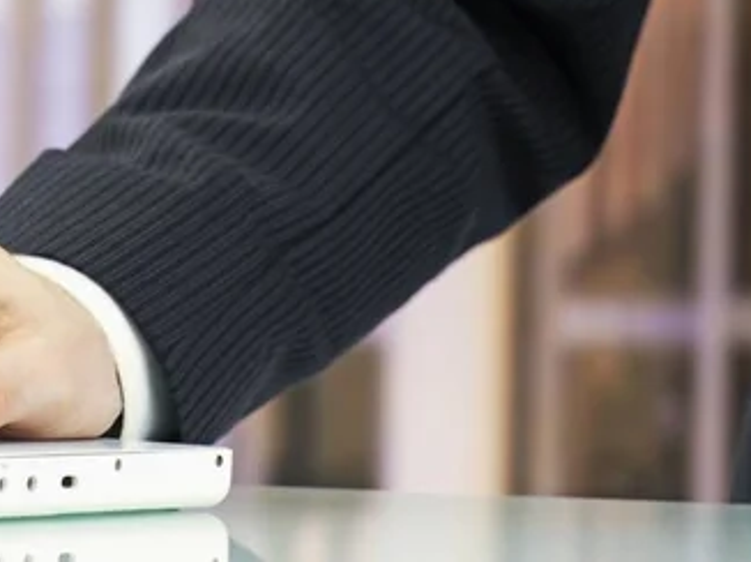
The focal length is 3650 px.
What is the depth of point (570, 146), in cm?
176.7
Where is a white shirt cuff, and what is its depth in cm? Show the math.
Location: (123, 346)
Edge pixels: (54, 261), (167, 434)
Span in the image = √((167 − 54)² + (434 − 261)²) = 207 px
Real span ≈ 8.3 cm
Depth = focal length × real span / span in the image = 3650 × 8.3 / 207 = 146.4 cm
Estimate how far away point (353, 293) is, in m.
1.622
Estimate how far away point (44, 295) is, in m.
1.434
